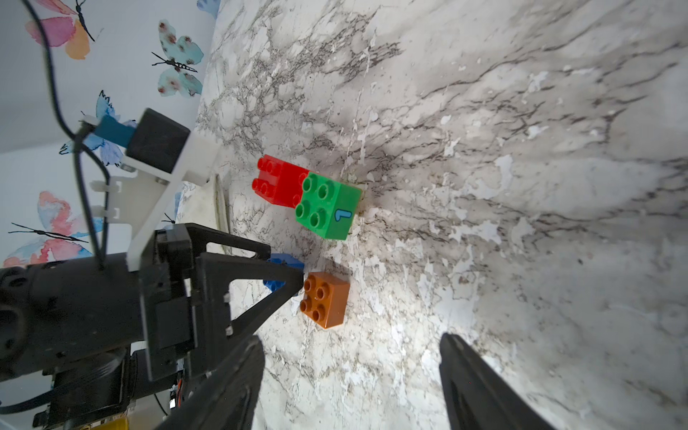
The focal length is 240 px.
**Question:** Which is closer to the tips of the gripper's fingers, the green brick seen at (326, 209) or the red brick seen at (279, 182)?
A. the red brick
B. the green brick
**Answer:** B

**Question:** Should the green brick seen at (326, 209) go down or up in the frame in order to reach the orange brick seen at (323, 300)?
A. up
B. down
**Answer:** B

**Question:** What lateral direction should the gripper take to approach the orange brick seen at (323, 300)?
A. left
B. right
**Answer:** A

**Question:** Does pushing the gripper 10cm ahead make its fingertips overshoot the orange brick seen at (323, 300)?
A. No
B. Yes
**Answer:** B

